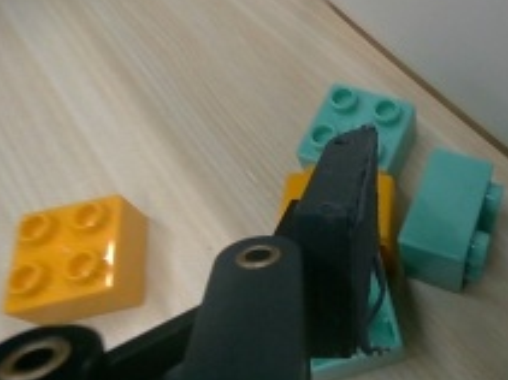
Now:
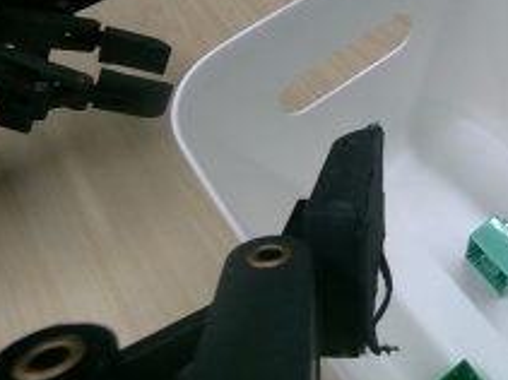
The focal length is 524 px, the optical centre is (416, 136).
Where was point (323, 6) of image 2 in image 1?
out of view
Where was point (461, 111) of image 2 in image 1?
out of view
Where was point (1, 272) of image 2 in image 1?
out of view
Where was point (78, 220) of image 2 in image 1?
out of view
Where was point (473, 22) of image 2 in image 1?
out of view
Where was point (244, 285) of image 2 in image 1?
on the gripper
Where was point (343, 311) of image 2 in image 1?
on the gripper
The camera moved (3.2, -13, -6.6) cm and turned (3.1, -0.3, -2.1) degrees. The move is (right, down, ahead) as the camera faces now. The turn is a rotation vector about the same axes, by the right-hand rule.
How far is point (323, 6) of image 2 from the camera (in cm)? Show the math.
Same point in image 1: out of view, so can't triangulate
Depth ≈ 23.1 cm
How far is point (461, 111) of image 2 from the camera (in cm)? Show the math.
Same point in image 1: out of view, so can't triangulate
Depth ≈ 34.9 cm
